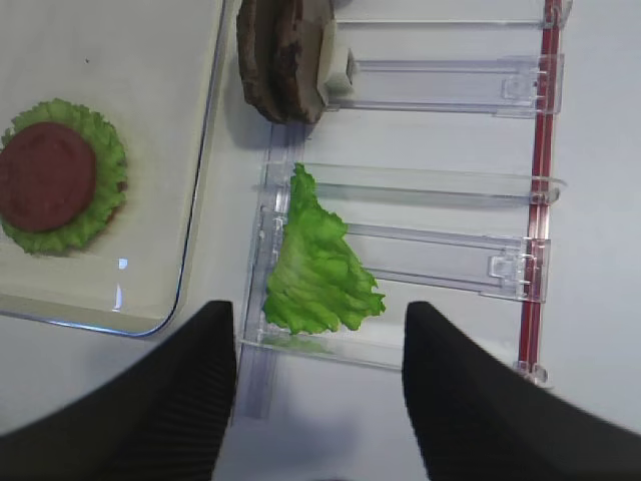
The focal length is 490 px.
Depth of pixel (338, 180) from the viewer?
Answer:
Maybe 33.9 cm.
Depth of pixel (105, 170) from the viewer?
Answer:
Maybe 35.5 cm.
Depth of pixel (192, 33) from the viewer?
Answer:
Maybe 38.1 cm.
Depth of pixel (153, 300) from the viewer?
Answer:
Maybe 35.6 cm.
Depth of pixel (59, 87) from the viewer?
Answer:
Maybe 40.1 cm.
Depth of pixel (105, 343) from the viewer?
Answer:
Maybe 36.0 cm.
